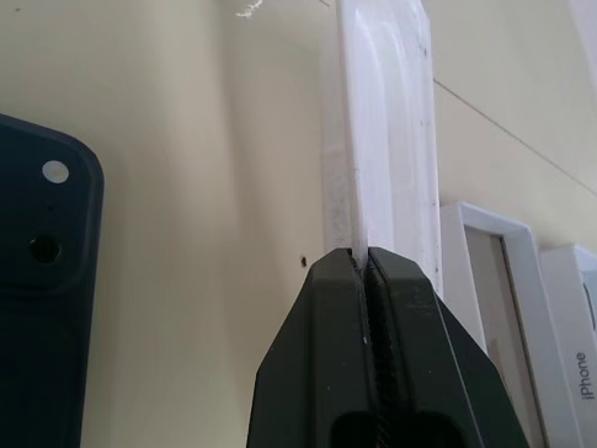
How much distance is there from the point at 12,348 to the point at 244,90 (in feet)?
0.408

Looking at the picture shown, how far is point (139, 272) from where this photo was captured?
14.1 cm

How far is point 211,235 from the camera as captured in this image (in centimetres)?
16.3

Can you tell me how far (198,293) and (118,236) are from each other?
0.030 m

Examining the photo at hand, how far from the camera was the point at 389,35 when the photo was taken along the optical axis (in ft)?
0.536

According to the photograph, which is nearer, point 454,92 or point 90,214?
point 90,214

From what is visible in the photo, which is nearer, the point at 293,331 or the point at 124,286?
the point at 293,331

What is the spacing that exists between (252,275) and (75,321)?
0.064 m

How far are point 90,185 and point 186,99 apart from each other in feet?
0.188

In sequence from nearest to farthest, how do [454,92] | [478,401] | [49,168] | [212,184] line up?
[478,401] < [49,168] < [212,184] < [454,92]

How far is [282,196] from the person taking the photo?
19.0 cm

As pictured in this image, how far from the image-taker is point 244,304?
16.3 cm

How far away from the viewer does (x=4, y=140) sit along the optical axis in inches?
4.60

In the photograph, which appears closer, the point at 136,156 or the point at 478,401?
the point at 478,401

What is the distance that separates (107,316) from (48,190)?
3.7cm

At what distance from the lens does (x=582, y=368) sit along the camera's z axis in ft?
1.025

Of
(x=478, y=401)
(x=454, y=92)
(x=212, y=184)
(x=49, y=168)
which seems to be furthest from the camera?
(x=454, y=92)

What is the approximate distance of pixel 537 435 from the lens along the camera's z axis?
0.940 feet

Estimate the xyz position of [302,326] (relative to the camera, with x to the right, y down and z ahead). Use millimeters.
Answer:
(1, 15, 70)

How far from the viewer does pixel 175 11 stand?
0.180 meters

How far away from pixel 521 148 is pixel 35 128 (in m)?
0.383

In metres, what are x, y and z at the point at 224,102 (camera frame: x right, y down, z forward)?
(-0.028, -0.046, 0.184)

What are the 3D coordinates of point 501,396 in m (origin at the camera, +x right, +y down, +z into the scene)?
(0.026, 0.023, 0.062)
